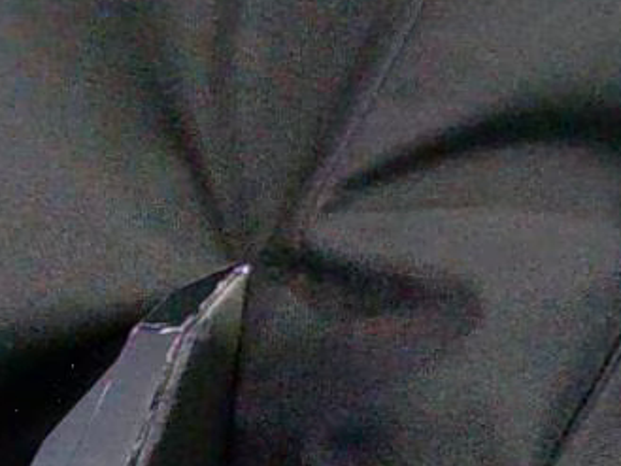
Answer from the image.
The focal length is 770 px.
**I want to know how far point (572, 227) is from the camera. [cm] Reply in plain English.**
Roughly 10.1 cm.

**Depth to point (282, 338), please. [cm] Reply in plain English.**
Point (282, 338) sits about 10.1 cm away.

**Point (537, 208) and point (572, 227): distance (cm)? Reply in plain English.**
It comes to 0.5 cm.

**Looking at this photo, what's the depth of point (597, 463) (cm)? Reply in plain English.**
Looks like 9.3 cm.

**Tell me the distance from the viewpoint to point (27, 225). [cm] Reply in plain English.**
Depth: 9.9 cm.

